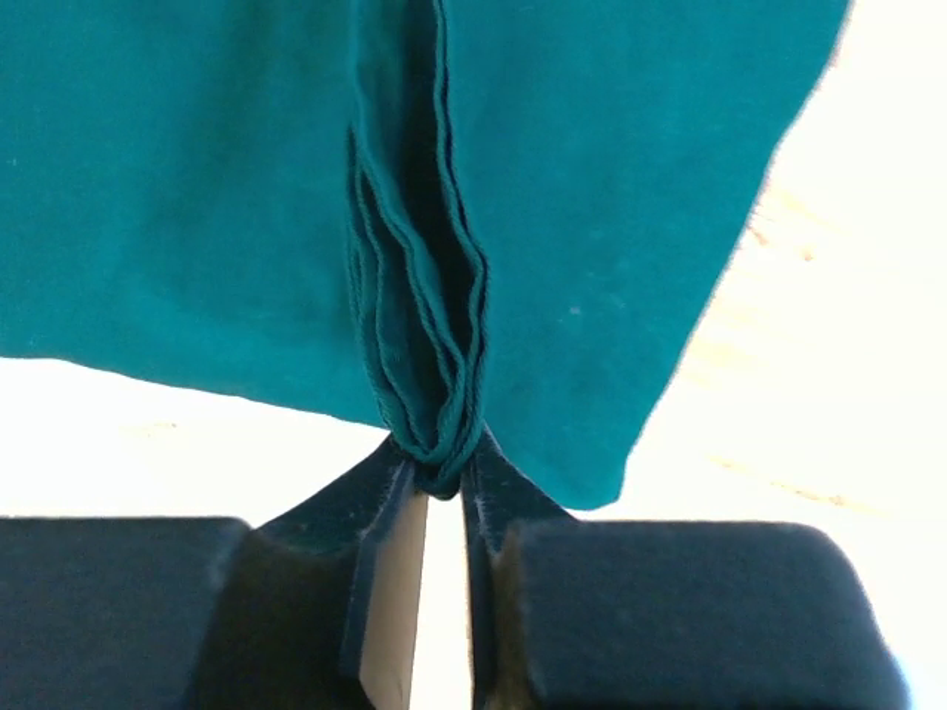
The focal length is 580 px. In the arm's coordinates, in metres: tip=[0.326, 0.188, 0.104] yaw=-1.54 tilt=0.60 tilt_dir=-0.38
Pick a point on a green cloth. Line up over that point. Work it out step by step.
Green cloth: at (429, 221)
Where the gripper would land: (395, 333)
Error right in the image ≈ -0.001 m
Error up in the image ≈ 0.051 m
Image right, in the arm's axes = (cos(yaw), sin(yaw)) = (cos(-1.54), sin(-1.54)) = (0.031, -1.000)
Image up, in the arm's axes = (-sin(yaw), cos(yaw)) = (1.000, 0.031)
Move = error right · image right + error up · image up = -0.001 · (0.031, -1.000) + 0.051 · (1.000, 0.031) = (0.051, 0.003) m
Target = tip + move = (0.326, 0.188) + (0.051, 0.003) = (0.377, 0.191) m
Length of the move = √(0.051² + 0.003²) = 0.051 m
Lined up to begin with (within 0.02 m)? 0.051 ≥ 0.02, so no
